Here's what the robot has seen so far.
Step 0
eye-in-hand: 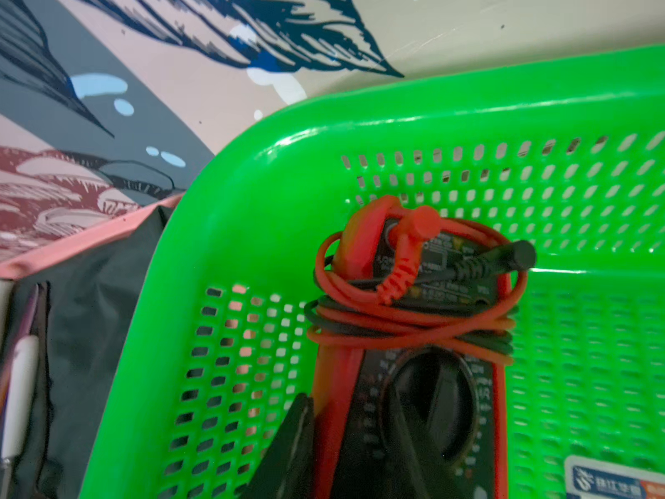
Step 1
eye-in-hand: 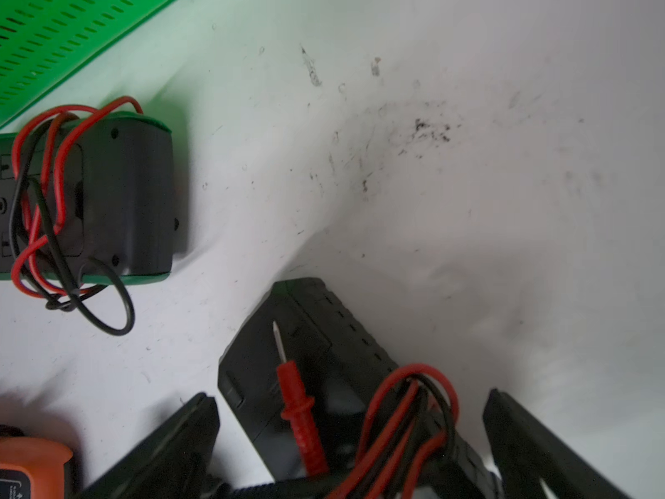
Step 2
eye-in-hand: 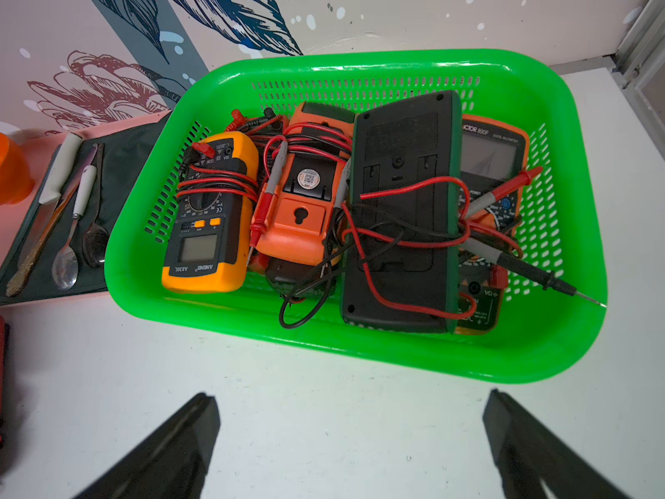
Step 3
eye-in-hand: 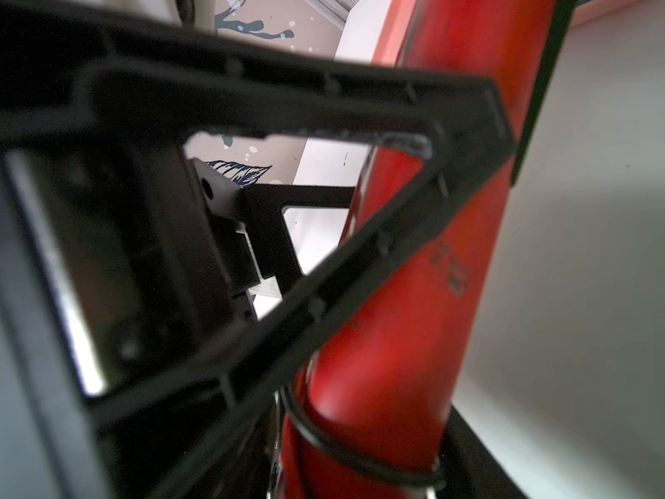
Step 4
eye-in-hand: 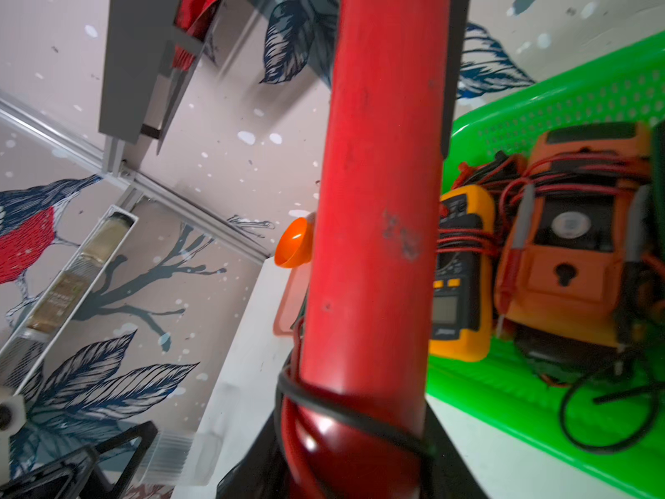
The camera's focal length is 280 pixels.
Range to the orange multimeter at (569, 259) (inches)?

about 6.9 inches

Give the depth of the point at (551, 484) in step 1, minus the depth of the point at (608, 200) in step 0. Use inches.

-1.9 inches

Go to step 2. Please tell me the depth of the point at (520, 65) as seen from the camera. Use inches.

about 9.5 inches

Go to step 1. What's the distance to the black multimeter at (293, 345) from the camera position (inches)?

about 4.1 inches

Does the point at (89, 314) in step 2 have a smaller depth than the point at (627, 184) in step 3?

no

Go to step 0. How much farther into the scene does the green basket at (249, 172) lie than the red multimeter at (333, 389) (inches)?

about 1.2 inches

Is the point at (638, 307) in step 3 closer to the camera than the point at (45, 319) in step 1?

yes

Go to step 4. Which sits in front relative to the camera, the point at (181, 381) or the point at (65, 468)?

the point at (65, 468)

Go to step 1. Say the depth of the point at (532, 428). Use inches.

about 2.9 inches

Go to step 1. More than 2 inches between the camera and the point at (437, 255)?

yes

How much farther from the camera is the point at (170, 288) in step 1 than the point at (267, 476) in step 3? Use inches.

3.9 inches

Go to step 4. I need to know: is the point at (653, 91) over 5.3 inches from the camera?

yes

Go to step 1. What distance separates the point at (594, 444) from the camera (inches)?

about 4.0 inches

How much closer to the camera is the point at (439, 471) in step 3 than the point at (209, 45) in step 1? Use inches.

3.7 inches

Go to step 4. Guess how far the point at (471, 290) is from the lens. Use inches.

about 8.3 inches

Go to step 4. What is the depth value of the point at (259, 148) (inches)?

about 21.7 inches

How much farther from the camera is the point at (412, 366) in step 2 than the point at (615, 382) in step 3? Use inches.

3.2 inches

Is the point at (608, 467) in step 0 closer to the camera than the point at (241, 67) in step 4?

yes

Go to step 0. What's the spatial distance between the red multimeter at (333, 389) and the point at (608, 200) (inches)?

about 5.3 inches

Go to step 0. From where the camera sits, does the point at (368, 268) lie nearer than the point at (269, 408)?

yes

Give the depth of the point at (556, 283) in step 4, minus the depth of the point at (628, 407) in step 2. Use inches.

-1.4 inches

